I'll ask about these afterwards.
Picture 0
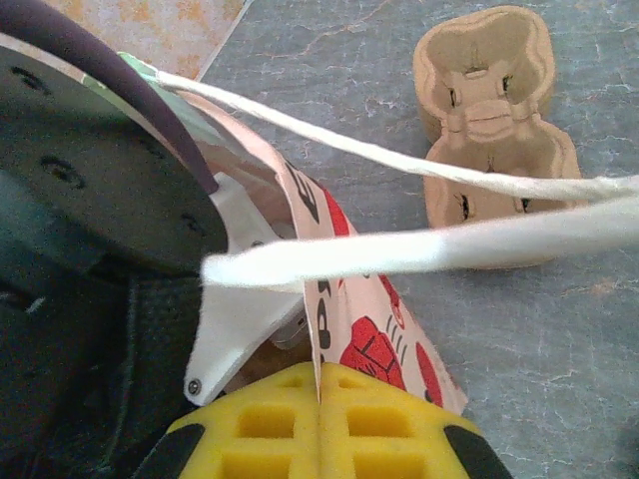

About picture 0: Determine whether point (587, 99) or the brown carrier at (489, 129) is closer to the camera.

The brown carrier at (489, 129).

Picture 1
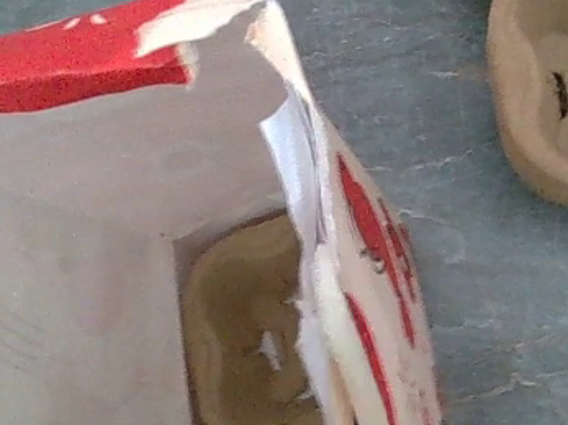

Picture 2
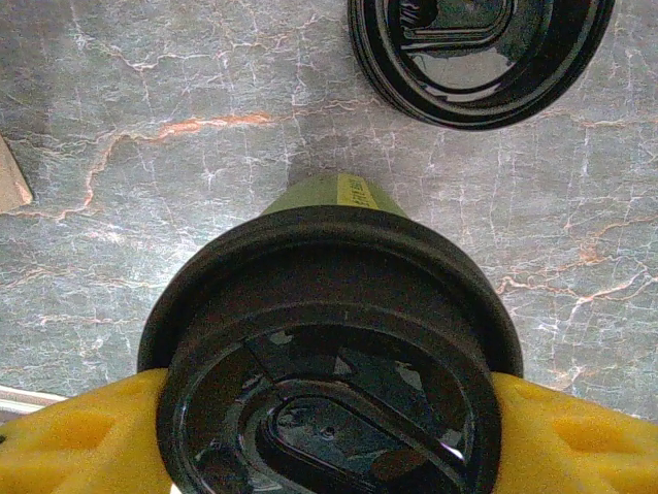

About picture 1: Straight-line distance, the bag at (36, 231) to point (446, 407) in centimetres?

~20.9 cm.

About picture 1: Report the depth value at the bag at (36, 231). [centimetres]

~22.3 cm.

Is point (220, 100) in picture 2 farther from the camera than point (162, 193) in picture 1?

No.

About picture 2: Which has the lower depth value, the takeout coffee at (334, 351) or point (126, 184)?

The takeout coffee at (334, 351).

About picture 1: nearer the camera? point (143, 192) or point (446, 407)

Point (143, 192).

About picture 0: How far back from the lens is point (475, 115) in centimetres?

~30.3 cm.

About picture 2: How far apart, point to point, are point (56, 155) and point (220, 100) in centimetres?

~8.6 cm.

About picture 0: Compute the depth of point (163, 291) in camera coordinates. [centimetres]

~6.7 cm.

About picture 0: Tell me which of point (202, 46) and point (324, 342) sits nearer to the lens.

Point (324, 342).

